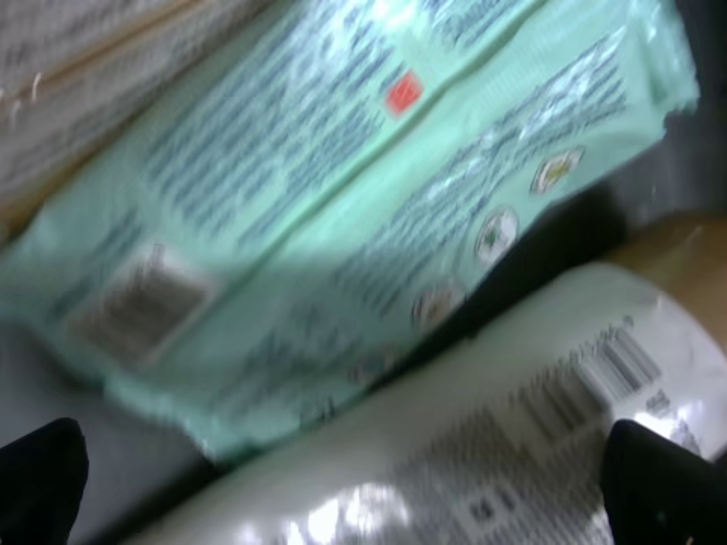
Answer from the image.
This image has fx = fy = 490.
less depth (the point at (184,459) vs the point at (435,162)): point at (435,162)
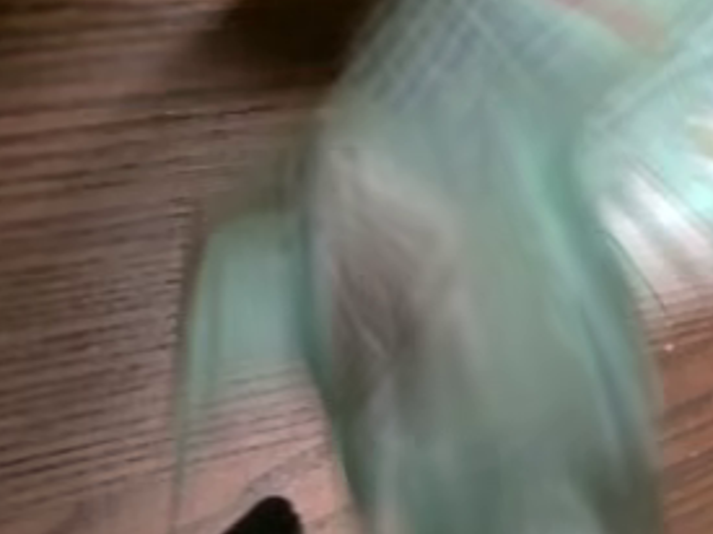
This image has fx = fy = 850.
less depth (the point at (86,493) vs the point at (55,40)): point at (55,40)
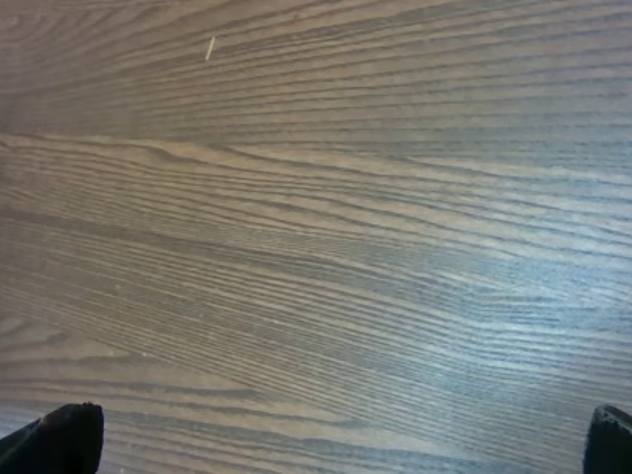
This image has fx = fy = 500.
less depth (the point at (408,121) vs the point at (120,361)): point at (408,121)
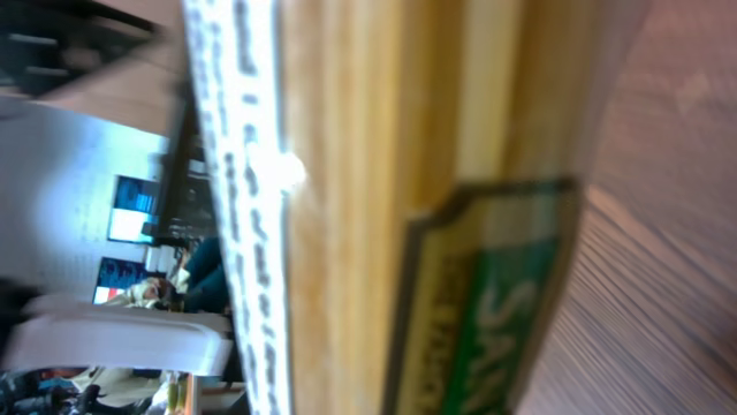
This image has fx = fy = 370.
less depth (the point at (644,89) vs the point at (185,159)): point at (644,89)
